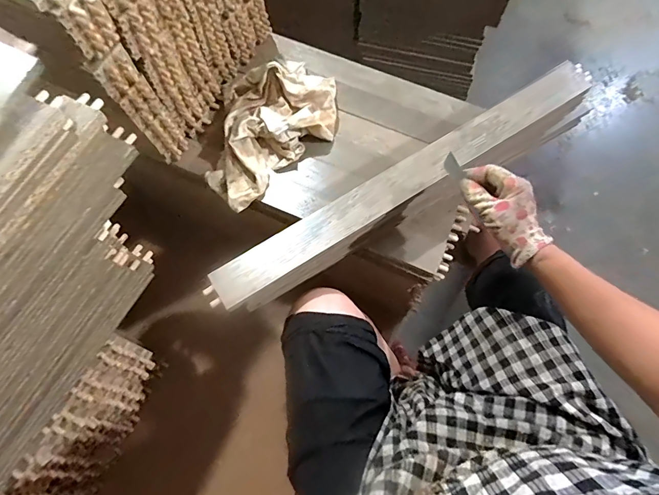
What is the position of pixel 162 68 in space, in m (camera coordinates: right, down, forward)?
(-0.233, -0.249, 0.563)

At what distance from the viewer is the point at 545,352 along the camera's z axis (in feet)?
1.73

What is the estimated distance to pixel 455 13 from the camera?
0.82 metres

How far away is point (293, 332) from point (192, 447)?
430 mm

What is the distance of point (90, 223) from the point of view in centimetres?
49.3

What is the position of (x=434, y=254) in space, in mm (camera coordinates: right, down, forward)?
(164, 11, 630)

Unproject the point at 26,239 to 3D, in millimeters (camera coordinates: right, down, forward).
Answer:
(-326, -9, 434)

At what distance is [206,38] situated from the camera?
62.8 cm

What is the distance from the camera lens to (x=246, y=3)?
2.221 ft

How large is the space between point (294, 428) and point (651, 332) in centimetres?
40.7

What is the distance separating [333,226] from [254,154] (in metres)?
0.21

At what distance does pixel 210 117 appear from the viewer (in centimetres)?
70.9

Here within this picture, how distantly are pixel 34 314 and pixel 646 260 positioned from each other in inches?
49.17

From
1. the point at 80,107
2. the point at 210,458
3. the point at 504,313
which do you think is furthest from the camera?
the point at 210,458

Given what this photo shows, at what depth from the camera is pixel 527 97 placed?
0.62 metres

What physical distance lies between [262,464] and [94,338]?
1.317 feet

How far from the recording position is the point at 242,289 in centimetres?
51.4

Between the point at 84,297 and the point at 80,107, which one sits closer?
the point at 80,107

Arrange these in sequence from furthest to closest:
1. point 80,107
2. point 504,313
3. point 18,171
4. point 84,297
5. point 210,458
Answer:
point 210,458 > point 504,313 > point 84,297 > point 80,107 > point 18,171

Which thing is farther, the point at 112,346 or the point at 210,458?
the point at 210,458

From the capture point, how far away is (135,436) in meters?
0.75

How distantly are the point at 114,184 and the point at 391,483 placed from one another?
456 mm
